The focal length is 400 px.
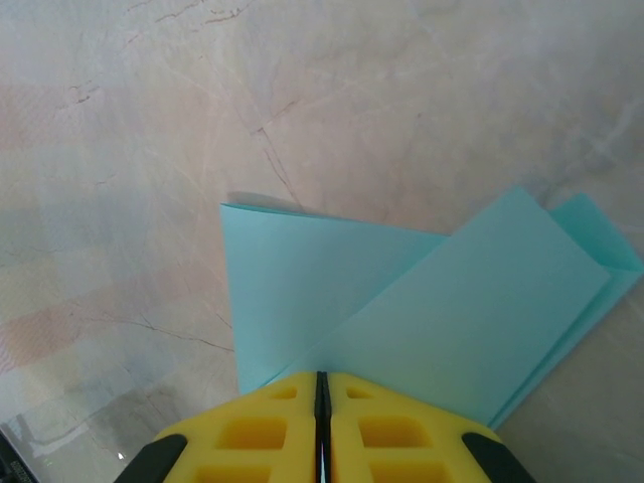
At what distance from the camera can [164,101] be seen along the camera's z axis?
0.335 feet

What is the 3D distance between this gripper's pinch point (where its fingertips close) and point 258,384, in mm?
25

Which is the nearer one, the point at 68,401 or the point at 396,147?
the point at 396,147

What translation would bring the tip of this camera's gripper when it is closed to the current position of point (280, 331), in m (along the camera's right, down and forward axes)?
(-0.011, -0.013, 0.005)

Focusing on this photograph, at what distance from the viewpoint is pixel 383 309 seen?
0.078m

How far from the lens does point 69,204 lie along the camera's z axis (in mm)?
157

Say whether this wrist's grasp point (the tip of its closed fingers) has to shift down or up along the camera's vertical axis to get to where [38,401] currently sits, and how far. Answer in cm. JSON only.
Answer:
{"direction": "down", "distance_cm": 8.1}

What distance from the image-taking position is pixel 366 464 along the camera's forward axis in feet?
0.184

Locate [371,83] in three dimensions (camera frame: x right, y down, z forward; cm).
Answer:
(0.9, -2.7, 6.7)

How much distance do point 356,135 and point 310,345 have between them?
0.049m

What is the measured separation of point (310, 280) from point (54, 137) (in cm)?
12.6

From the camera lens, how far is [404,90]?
0.210 feet

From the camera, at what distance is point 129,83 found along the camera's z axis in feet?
0.360

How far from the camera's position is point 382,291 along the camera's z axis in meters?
0.077

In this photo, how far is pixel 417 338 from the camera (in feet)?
0.245

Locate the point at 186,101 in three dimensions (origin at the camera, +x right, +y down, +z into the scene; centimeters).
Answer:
(-3.2, -3.5, 9.7)

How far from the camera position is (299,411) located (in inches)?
2.78

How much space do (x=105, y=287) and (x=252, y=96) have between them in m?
0.114

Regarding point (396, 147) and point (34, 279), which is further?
point (34, 279)

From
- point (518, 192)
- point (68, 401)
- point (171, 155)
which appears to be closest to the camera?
point (518, 192)

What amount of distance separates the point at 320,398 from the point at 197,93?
0.244 feet

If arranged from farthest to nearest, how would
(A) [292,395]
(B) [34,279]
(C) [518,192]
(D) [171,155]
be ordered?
(B) [34,279]
(D) [171,155]
(A) [292,395]
(C) [518,192]

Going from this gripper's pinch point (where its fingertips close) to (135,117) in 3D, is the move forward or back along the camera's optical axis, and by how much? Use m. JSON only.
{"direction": "forward", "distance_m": 0.020}

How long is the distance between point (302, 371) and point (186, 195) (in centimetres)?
5.6

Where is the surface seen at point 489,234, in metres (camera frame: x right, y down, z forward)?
(0.027, -0.001, 0.062)

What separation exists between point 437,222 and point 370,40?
0.032 metres

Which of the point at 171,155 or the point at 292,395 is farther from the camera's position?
the point at 171,155
